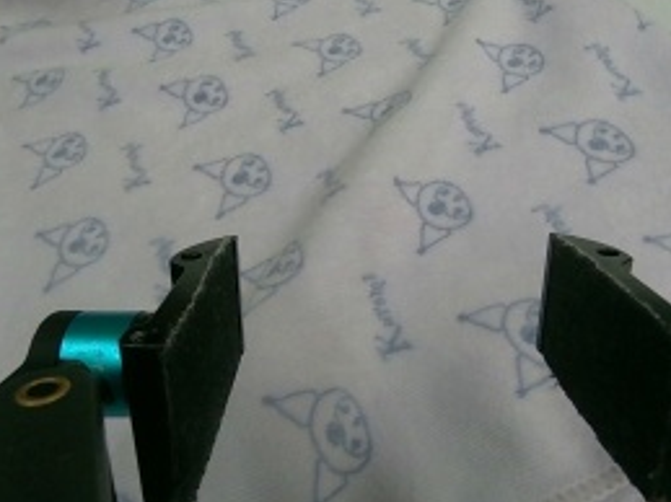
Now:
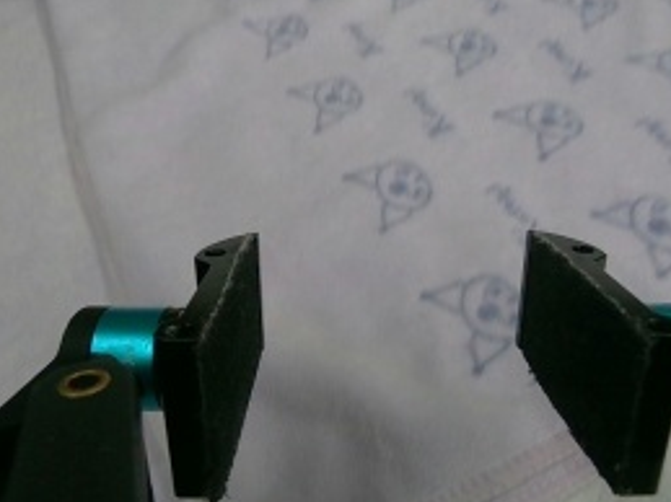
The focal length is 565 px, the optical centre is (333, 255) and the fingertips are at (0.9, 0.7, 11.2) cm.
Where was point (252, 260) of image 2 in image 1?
[229, 263]
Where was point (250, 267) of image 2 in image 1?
[226, 271]
